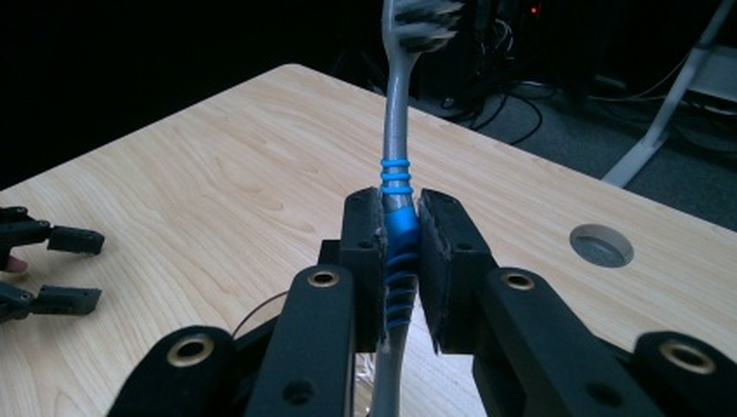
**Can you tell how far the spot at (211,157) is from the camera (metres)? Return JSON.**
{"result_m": 0.47}

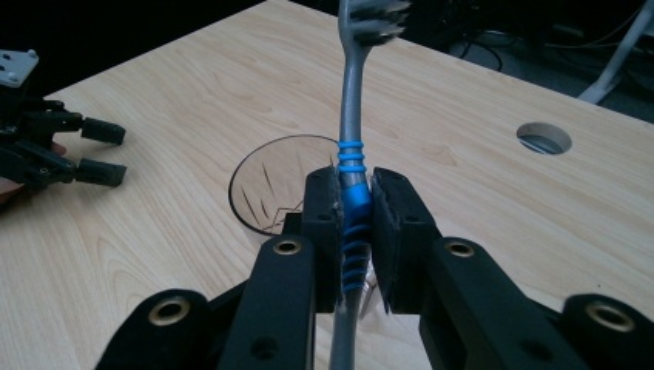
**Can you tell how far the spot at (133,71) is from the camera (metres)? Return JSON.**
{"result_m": 0.51}

